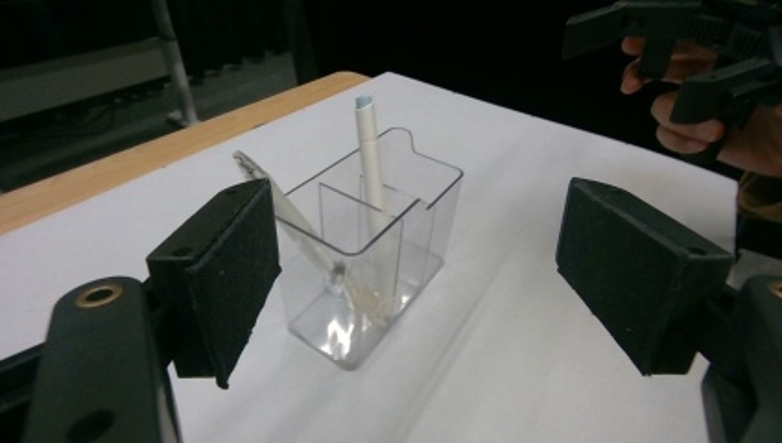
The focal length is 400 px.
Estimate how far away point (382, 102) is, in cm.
58.2
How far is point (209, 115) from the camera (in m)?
1.914
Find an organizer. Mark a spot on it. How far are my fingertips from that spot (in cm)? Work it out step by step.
Where the fingertips would meet: pixel (426, 228), depth ≈ 11.2 cm
Organizer: pixel (362, 259), depth ≈ 19.3 cm
Ahead = object depth - fingertip depth = 19.3 - 11.2 = 8.1 cm
Right of the fingertips ≈ -2.4 cm
Down from the fingertips ≈ 1.6 cm
Total distance = √(ahead² + right² + down²) = √(8.1² + (-2.4)² + 1.6²) = 8.6 cm
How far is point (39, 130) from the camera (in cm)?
170.2
